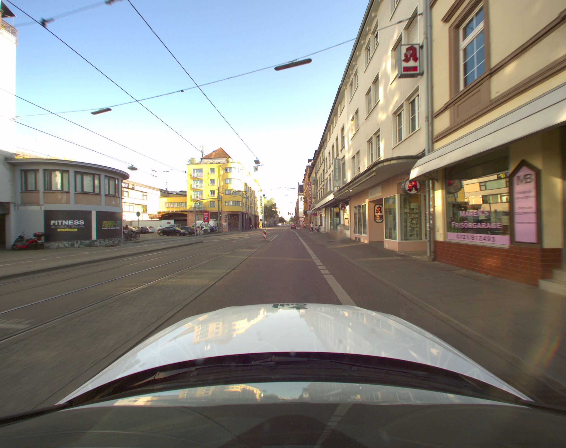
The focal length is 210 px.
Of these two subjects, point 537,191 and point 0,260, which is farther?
point 0,260

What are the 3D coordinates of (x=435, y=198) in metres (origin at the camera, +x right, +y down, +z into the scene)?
(5.14, -0.83, 7.35)

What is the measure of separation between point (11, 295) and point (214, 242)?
14.9 metres

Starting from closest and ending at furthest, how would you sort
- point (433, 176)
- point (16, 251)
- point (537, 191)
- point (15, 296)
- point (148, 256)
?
point (537, 191) < point (15, 296) < point (433, 176) < point (148, 256) < point (16, 251)

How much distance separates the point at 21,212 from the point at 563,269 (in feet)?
92.0

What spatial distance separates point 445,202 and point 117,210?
24.2 metres

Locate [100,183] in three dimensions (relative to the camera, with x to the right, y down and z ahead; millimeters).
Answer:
(-15715, -3273, 17860)

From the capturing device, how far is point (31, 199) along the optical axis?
52.8 feet

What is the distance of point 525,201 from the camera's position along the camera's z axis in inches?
179

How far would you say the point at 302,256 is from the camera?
9.85 meters

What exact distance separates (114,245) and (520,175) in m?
24.6

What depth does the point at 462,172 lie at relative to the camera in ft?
23.4

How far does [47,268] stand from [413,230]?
17040mm

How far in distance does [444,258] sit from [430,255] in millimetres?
619

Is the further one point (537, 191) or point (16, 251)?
point (16, 251)

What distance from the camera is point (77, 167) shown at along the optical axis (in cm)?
1670

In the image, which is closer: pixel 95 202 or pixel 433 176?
pixel 433 176

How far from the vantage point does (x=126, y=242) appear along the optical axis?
802 inches

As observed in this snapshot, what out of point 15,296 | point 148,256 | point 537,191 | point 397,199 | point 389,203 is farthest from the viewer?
point 148,256

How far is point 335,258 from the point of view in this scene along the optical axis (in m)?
9.25

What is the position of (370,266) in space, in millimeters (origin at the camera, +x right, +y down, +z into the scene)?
(2878, 1498, 7322)

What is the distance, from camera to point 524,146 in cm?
453

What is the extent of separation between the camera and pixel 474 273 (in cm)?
550
